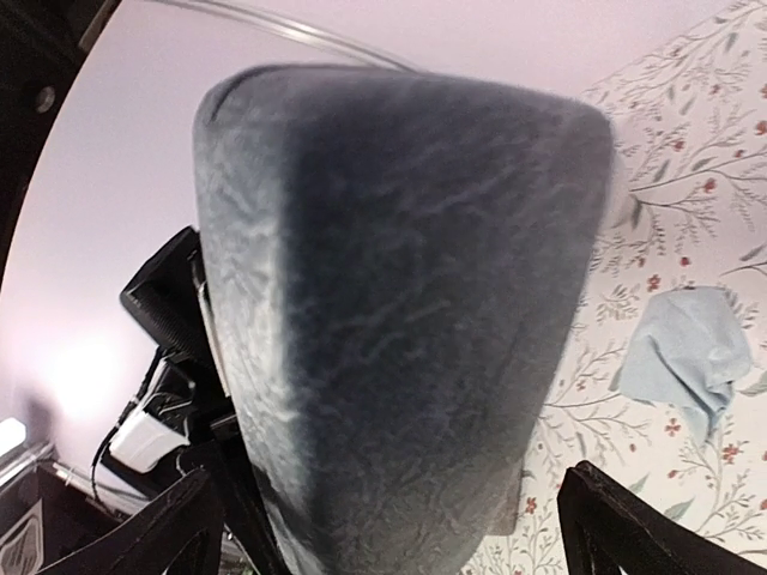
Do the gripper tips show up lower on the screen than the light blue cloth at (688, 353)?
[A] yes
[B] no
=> [A]
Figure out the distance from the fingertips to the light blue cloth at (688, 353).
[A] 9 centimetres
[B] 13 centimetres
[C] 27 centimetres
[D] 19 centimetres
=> [C]
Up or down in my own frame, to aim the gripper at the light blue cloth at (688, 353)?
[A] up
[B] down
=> [B]
